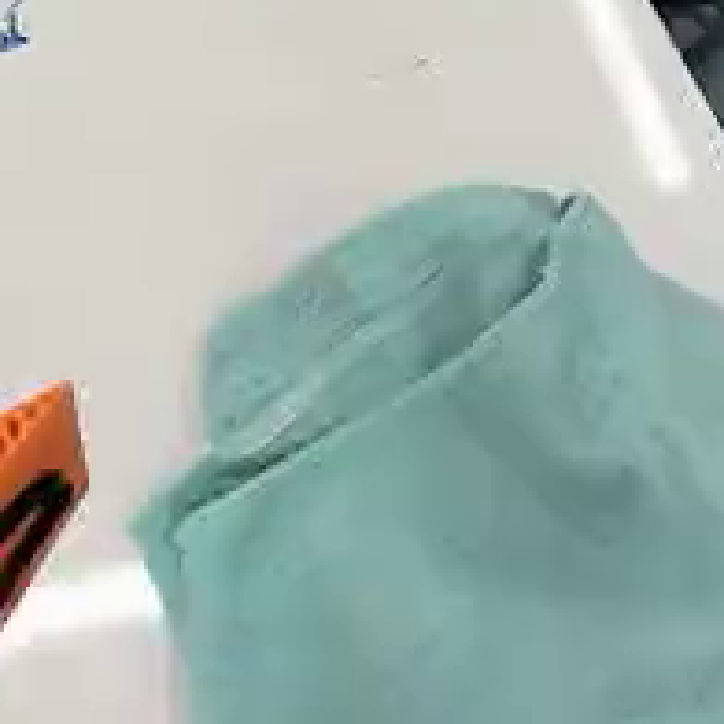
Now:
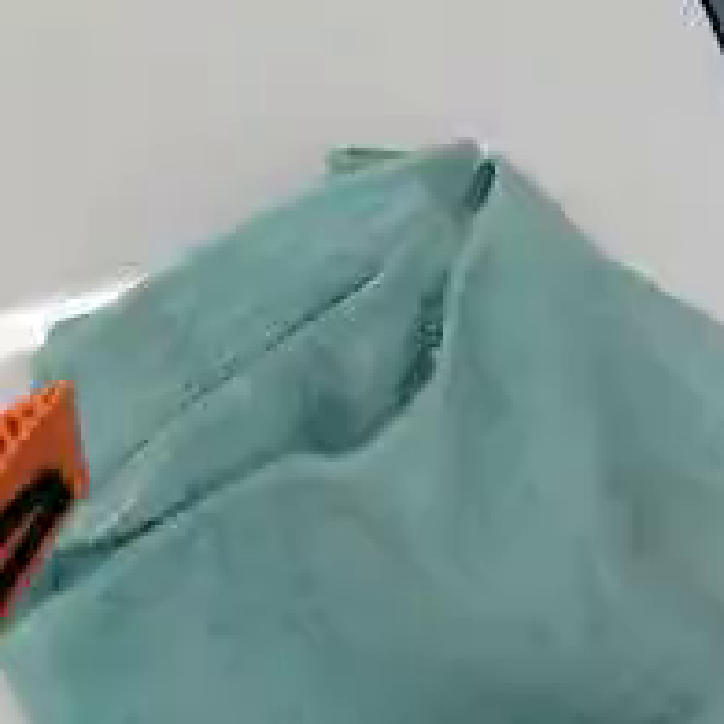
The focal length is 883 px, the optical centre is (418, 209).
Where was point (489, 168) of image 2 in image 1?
[574, 196]
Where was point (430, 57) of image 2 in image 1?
[519, 157]
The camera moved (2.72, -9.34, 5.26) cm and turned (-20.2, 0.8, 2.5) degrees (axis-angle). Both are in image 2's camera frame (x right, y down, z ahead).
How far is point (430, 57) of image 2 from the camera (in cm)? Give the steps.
Same point in image 1: (519, 157)
Lens distortion: small
Corrected for the turn = (519, 157) rotated by (20.2, -0.8, -2.5) degrees = (505, -180)
Shift in y = -180 - 57 = -237 px
Pixels from centre = -180 - 209 = -389 px
Depth = (focal length * move down - pixels from centre * move ahead) / shift = (883 * (-9.34) - (-389) * 5.26) / (-237) = (-8247.22 - (-2046.14)) / (-237) = -6201.08 / (-237) = 26.2 cm
